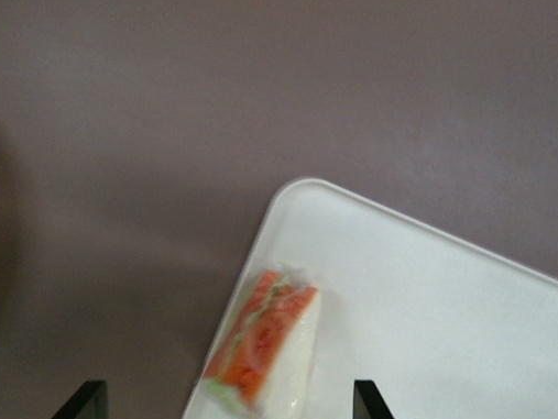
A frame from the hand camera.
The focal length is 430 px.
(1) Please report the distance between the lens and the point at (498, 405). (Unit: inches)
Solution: 13.6 inches
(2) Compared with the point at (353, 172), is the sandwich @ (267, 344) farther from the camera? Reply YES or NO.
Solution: NO
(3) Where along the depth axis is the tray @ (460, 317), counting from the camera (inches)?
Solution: 13.6 inches
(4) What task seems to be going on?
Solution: Picking up or placing a wrapped sandwich
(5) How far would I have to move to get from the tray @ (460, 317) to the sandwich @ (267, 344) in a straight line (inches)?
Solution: 6.5 inches
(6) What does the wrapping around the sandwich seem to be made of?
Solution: The wrapping seems to be made of clear plastic.
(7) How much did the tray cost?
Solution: I can't tell from the photo how much the tray cost.
